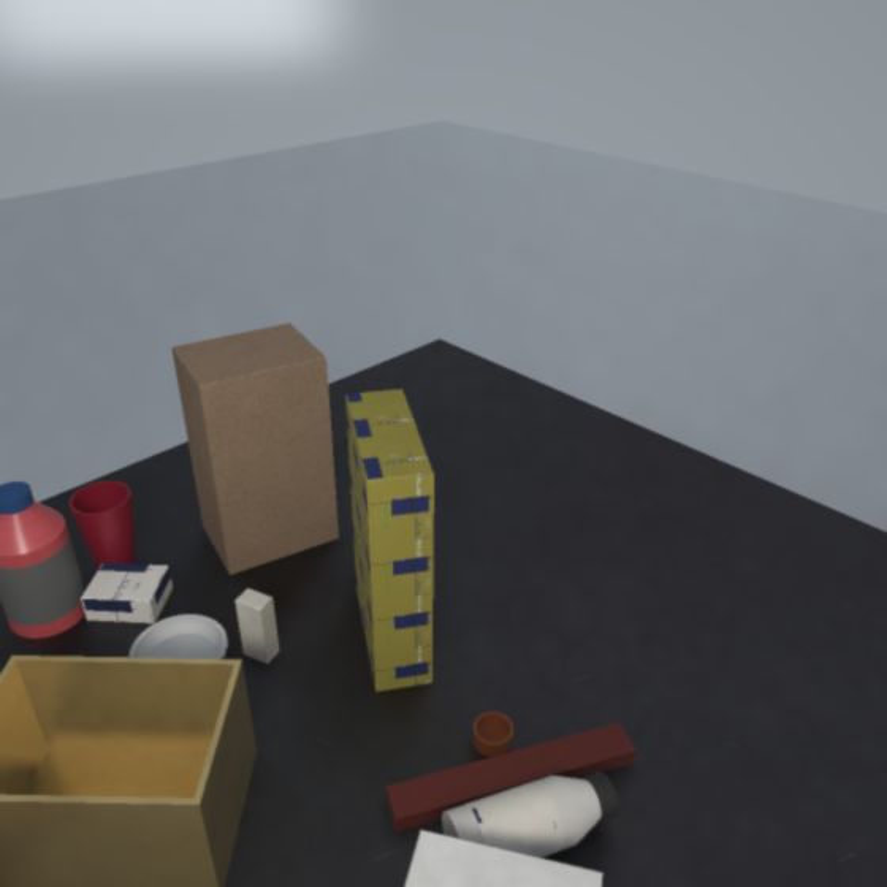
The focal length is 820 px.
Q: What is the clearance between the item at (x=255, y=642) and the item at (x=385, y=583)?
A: 75 millimetres
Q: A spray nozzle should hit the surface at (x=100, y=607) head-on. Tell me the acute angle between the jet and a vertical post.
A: 89°
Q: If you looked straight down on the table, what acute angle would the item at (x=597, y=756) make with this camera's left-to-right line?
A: 18°
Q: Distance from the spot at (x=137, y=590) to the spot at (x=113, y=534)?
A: 62 millimetres
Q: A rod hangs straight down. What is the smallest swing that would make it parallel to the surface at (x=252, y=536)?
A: 0°
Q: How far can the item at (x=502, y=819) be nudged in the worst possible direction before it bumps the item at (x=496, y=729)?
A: 46 millimetres
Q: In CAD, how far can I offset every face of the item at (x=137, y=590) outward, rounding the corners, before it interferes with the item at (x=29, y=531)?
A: 6 millimetres
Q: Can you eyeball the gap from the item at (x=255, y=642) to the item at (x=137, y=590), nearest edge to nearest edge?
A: 94 millimetres
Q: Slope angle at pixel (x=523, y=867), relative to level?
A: 0°
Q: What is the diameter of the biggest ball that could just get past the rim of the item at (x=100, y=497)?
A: 49 millimetres
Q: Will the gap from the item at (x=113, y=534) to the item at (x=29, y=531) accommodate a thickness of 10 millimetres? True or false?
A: true
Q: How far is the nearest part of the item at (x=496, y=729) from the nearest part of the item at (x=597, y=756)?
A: 8 millimetres
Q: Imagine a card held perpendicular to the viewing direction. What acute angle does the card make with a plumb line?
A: 32°
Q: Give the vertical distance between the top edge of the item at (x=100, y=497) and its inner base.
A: 78 millimetres
